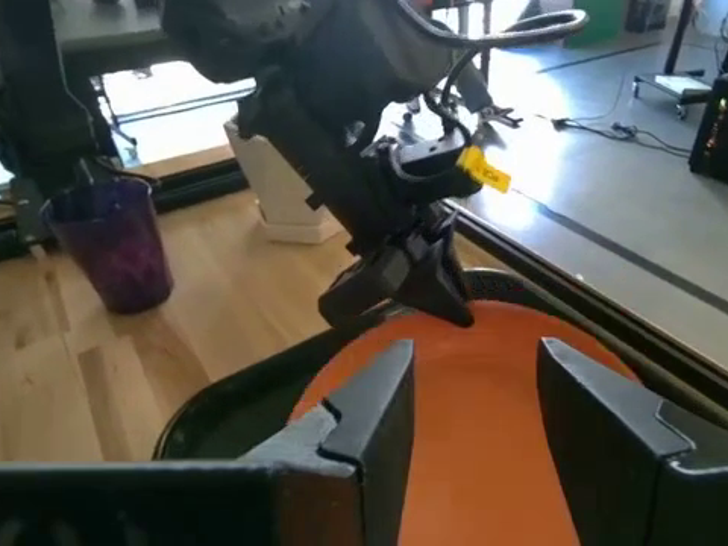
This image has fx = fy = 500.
The cup near (114, 255), length end to end?
About 130 millimeters.
what depth is the cup near (114, 255) at
About 454 millimeters.
